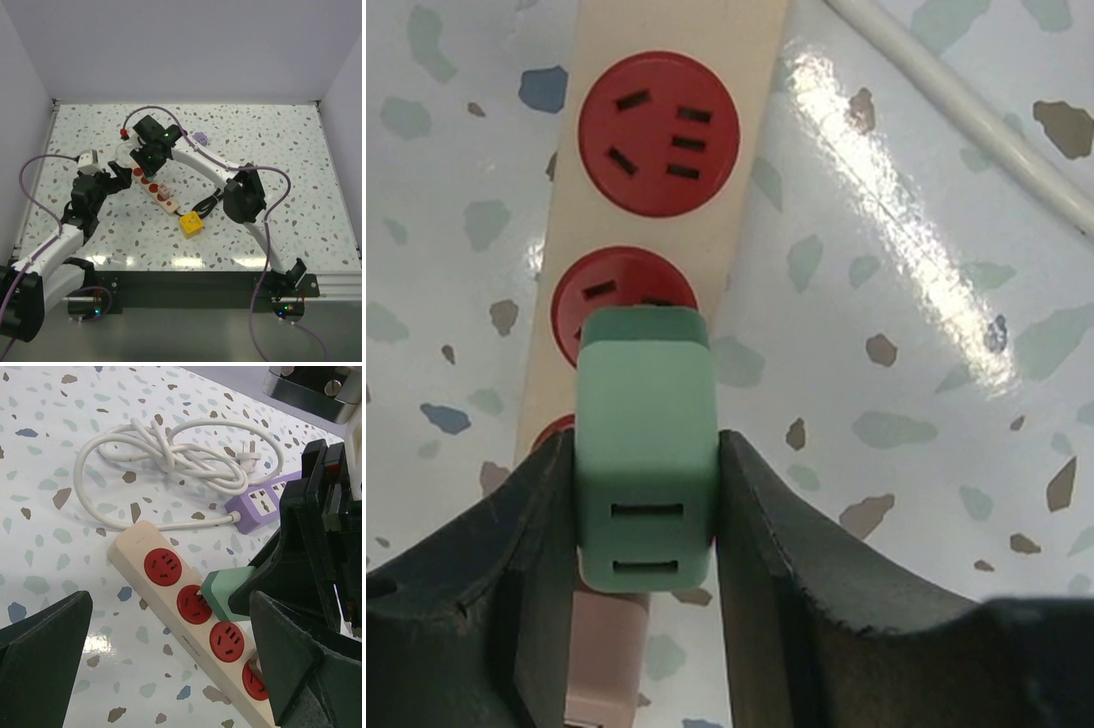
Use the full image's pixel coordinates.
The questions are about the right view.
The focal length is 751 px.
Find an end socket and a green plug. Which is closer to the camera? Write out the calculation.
End socket: at (661, 140), depth ≈ 16.9 cm
Green plug: at (642, 387), depth ≈ 13.8 cm
Compare the depths: 13.8 < 16.9
Closer: green plug
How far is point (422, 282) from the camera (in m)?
0.22
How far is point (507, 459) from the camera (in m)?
0.24
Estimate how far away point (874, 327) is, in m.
0.21
